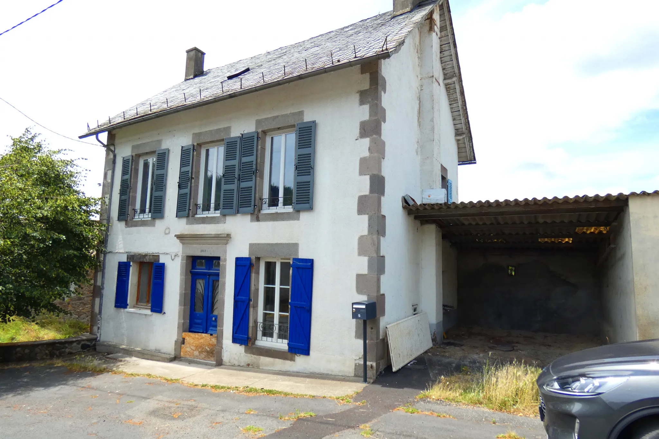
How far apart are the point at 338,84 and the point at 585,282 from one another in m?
10.0

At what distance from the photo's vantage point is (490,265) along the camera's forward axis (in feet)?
43.7

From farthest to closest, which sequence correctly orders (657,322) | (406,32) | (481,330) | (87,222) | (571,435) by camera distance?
(481,330)
(87,222)
(406,32)
(657,322)
(571,435)

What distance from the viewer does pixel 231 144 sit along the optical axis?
839 cm

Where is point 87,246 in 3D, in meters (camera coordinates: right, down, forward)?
(-5.83, 0.66, 9.69)

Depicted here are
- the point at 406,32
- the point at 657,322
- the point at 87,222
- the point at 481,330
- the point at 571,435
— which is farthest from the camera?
the point at 481,330

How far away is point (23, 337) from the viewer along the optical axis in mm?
11117

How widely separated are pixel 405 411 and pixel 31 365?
26.4 ft

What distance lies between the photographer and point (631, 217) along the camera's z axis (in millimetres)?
5621

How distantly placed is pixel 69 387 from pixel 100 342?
335 centimetres

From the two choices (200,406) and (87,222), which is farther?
(87,222)

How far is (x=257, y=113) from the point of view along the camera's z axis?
8180mm

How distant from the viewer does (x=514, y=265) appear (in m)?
13.1

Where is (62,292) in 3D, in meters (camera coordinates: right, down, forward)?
(-5.76, 1.58, 8.66)

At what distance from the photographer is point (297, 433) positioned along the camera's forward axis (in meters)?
4.39

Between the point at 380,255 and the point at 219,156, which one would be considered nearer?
the point at 380,255

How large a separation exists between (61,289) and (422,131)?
8824 mm

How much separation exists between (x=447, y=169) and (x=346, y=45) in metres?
4.95

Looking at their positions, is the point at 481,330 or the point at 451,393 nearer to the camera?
the point at 451,393

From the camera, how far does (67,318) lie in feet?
41.9

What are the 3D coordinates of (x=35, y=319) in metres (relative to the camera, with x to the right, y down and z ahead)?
(-8.66, 2.96, 11.86)

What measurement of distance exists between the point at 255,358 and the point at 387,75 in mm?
5861

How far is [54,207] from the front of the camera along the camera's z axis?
28.1ft
